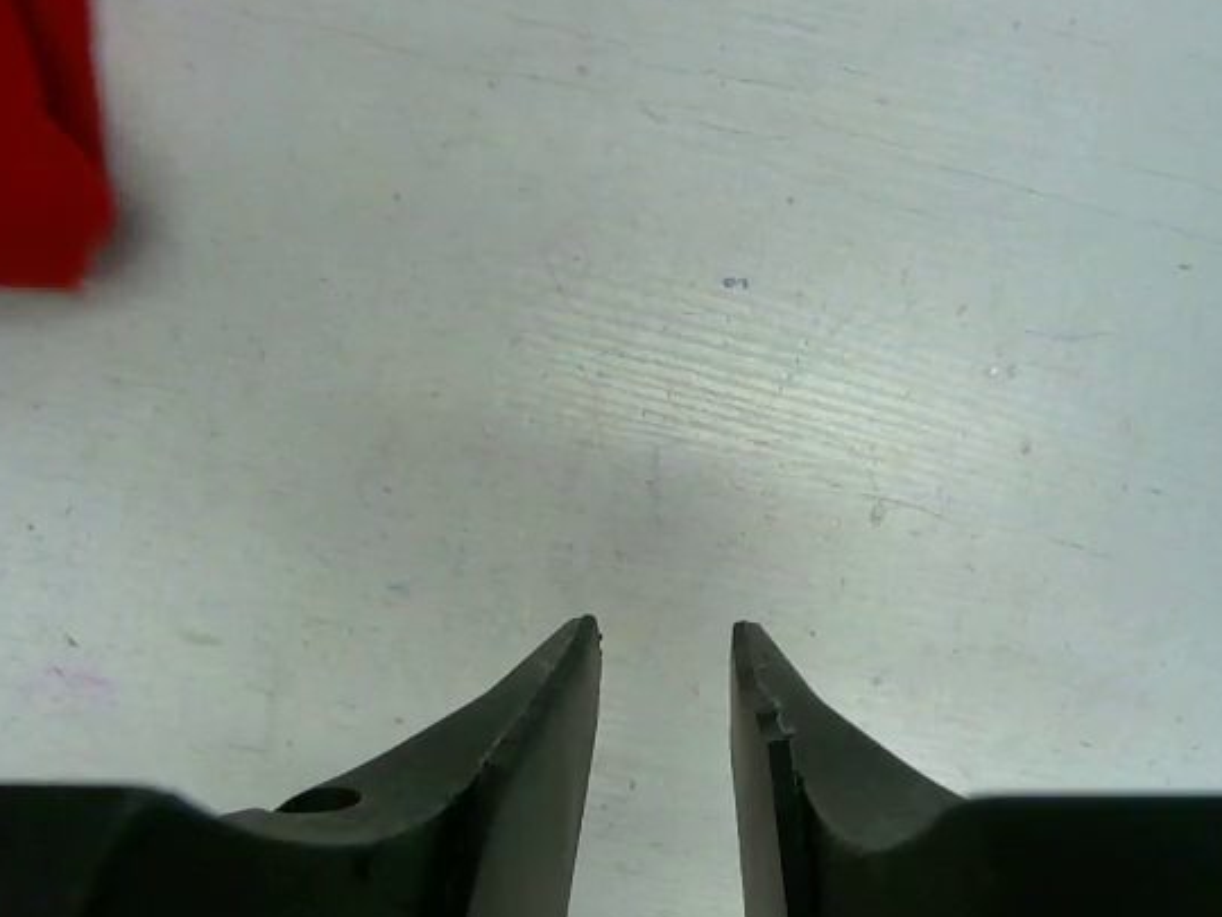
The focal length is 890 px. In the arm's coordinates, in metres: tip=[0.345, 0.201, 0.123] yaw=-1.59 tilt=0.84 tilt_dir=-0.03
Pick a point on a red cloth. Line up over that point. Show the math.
Red cloth: at (44, 191)
Where the gripper would land: (673, 583)
Gap right in the image ≈ -0.172 m
Gap up in the image ≈ 0.107 m
Image right, in the arm's axes = (cos(yaw), sin(yaw)) = (cos(-1.59), sin(-1.59)) = (-0.019, -1.000)
Image up, in the arm's axes = (-sin(yaw), cos(yaw)) = (1.000, -0.019)
Move = gap right · image right + gap up · image up = -0.172 · (-0.019, -1.000) + 0.107 · (1.000, -0.019) = (0.110, 0.170) m
Goal = tip + move = (0.345, 0.201) + (0.110, 0.170) = (0.455, 0.371) m
Length of the move = √(0.110² + 0.170²) = 0.202 m
Lined up already (within 0.02 m)? 0.202 ≥ 0.02, so no
